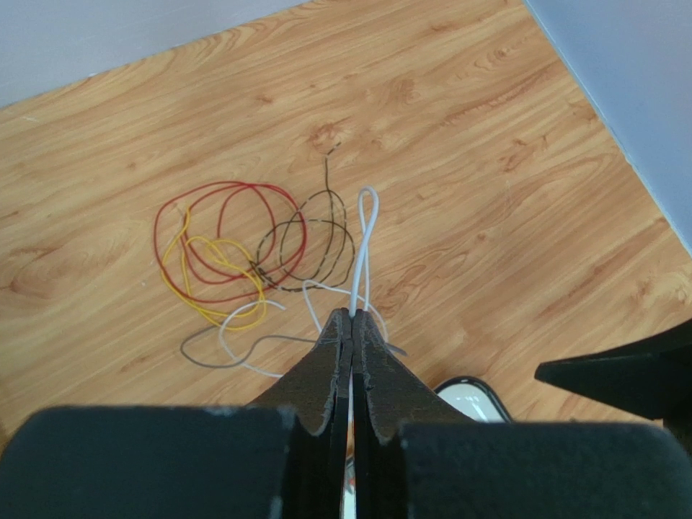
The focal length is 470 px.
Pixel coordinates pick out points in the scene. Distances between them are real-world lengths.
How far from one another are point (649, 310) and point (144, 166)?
0.60 m

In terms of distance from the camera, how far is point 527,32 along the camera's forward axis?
2.032 feet

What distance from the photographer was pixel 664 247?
596 mm

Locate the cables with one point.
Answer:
[261,254]

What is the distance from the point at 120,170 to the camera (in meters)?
0.44

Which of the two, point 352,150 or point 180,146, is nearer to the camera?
point 180,146

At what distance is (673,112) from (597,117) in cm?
8.9

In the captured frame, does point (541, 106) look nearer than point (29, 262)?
No

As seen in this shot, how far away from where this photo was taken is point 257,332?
43.8 cm

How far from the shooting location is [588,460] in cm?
3.0

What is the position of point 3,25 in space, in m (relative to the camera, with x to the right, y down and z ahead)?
(-0.256, -0.175, 0.354)

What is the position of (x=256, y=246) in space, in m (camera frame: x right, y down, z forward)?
(-0.086, -0.013, 0.456)

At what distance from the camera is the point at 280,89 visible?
502 mm

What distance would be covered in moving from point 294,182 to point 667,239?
0.49 m

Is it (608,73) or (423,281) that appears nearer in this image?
(423,281)

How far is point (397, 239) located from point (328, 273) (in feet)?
0.28

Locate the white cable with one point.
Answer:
[367, 191]

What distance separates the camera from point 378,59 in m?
0.55

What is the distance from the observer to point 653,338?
0.26 m
